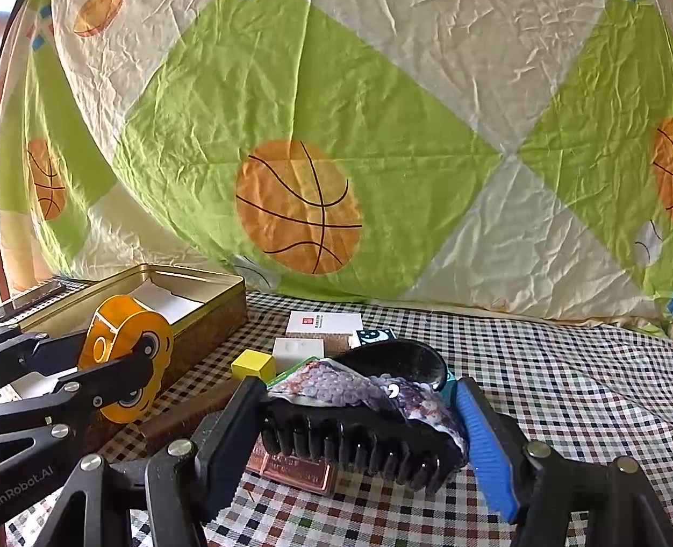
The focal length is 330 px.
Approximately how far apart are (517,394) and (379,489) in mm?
161

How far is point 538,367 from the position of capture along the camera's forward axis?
0.284 m

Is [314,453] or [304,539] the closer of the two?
[314,453]

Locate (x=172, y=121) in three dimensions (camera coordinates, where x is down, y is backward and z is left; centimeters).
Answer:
(-20.0, -36.2, 21.5)

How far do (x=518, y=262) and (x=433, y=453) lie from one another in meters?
0.333

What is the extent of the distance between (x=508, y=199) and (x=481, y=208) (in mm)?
36

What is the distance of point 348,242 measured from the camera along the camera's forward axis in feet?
1.234

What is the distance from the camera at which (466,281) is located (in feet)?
1.231

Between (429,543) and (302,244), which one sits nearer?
(429,543)

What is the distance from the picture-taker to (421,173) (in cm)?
34.2

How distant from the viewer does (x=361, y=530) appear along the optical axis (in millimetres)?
141

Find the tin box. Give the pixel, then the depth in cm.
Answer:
(203, 312), 30.2 cm

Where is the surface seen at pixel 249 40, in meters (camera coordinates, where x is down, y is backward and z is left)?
(-0.283, -0.319, 0.109)

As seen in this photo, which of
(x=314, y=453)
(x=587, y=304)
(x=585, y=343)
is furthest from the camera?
(x=587, y=304)

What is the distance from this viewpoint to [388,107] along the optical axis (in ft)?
1.071

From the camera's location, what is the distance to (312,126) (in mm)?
343

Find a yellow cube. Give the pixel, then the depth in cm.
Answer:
[253,364], 25.2 cm

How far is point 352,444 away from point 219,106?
1.281ft

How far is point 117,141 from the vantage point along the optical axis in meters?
0.381
